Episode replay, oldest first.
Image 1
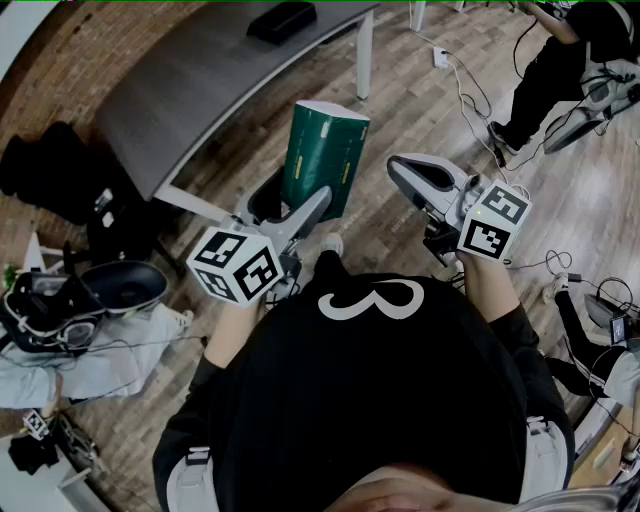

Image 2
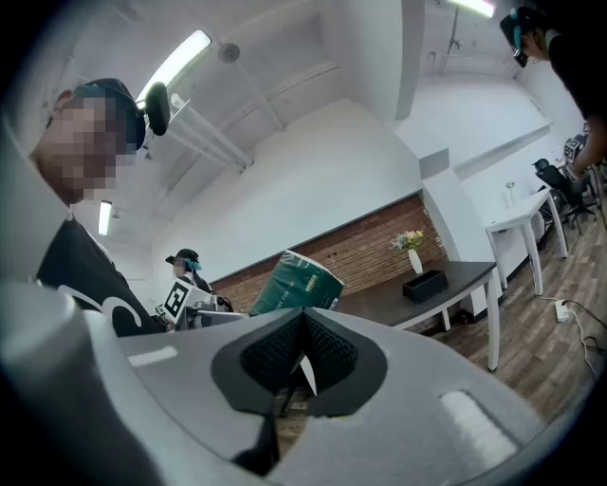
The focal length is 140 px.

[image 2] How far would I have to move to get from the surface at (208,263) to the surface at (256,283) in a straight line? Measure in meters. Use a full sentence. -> The segment joining the surface at (208,263) and the surface at (256,283) has a length of 0.99 m.
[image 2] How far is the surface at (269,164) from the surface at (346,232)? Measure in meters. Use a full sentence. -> Measured in 3D, the distance from the surface at (269,164) to the surface at (346,232) is 1.40 m.
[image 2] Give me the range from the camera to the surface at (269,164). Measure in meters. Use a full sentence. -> The scene depth at the surface at (269,164) is 1.85 m.
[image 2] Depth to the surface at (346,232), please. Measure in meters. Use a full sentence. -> Relative to the camera, the surface at (346,232) sits at a depth of 1.44 m.
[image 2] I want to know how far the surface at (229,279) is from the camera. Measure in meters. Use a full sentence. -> The z-distance from the camera to the surface at (229,279) is 2.03 m.
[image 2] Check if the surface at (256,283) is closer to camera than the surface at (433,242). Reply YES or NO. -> NO
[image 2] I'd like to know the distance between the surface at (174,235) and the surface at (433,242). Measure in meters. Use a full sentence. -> The Euclidean distance from the surface at (174,235) to the surface at (433,242) measures 4.68 m.
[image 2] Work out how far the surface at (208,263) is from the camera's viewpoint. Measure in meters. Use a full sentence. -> From the look of it, the surface at (208,263) is 2.07 m from the camera.
